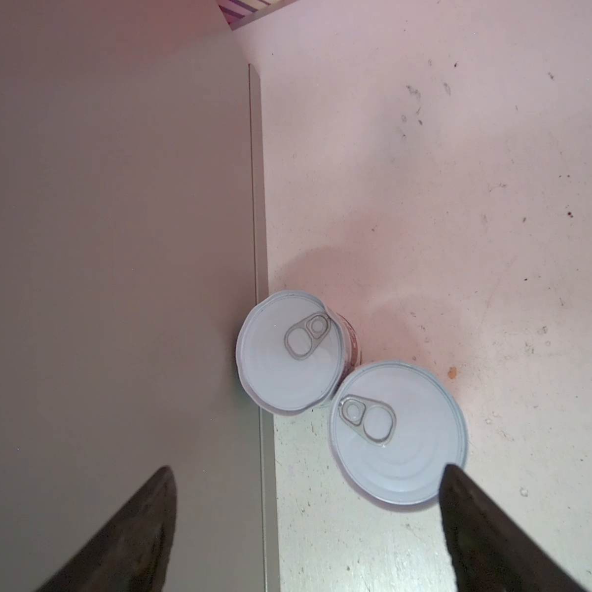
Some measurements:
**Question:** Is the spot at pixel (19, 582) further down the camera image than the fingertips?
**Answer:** yes

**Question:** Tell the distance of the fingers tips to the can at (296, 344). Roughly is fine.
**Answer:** approximately 12 cm

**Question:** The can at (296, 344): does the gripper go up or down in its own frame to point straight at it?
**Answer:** down

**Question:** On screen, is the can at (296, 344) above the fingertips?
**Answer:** yes

